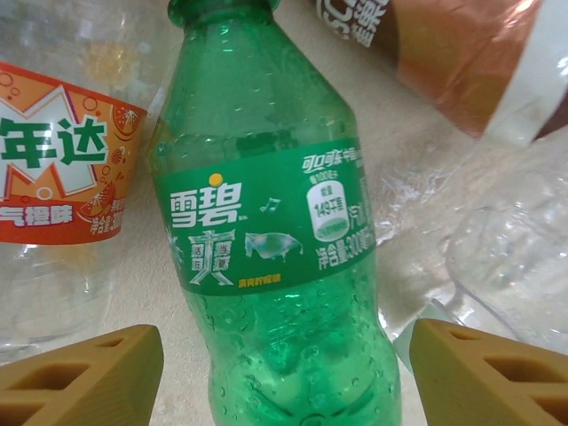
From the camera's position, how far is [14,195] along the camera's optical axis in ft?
0.273

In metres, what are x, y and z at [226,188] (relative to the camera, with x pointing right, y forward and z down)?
(-0.012, 0.078, -0.005)

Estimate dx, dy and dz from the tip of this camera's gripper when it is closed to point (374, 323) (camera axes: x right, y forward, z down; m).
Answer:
(0.027, 0.009, -0.001)

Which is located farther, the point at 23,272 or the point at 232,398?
the point at 23,272

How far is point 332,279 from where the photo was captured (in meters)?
0.085

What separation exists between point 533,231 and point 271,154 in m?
0.127

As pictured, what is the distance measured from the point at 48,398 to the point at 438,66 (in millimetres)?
112

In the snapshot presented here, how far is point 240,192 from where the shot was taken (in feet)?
0.255

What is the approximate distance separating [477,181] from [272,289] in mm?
104

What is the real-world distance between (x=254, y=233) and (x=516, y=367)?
6.2cm

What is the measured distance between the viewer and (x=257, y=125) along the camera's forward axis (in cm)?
8.0

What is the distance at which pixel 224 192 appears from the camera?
78 mm

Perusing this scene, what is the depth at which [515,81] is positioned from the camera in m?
0.081

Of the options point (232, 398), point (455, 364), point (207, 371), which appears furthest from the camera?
point (207, 371)

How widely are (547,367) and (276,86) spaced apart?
0.270ft

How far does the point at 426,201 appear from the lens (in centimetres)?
14.0

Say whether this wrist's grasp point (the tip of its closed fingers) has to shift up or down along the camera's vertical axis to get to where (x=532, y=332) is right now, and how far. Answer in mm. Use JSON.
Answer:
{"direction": "down", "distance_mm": 19}

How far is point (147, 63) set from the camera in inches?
5.15

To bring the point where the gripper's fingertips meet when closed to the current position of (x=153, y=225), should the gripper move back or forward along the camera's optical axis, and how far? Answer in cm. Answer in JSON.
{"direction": "forward", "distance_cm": 4.6}

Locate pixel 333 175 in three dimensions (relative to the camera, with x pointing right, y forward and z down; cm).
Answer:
(1.2, 8.2, -0.8)

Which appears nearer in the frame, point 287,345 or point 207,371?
point 287,345

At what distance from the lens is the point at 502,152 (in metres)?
0.137

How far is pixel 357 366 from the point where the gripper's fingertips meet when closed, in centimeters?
2.2

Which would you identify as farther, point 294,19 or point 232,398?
point 294,19

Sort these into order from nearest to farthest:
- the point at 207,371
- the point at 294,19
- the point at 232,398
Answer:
the point at 232,398
the point at 294,19
the point at 207,371

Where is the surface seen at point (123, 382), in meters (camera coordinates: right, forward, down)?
(-0.034, 0.074, 0.037)

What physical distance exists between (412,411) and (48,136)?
6.82 inches
